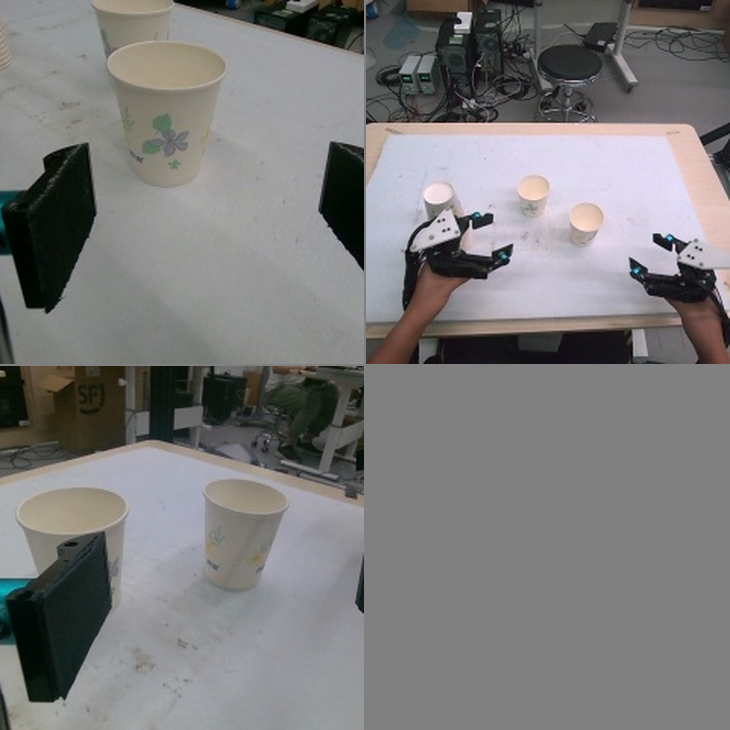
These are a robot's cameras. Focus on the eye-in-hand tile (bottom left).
### Tell me if the flower-printed cup @ (245, 532) is wider than 0.04 metres. Return a boolean.
True

### Tell me the distance from the camera to the single cup @ (72, 513). Give it in m. No need to be exact. Number only.
0.25

### I'm curious how long the flower-printed cup @ (245, 532) is. Give it in m. No need to be exact. Number only.
0.10

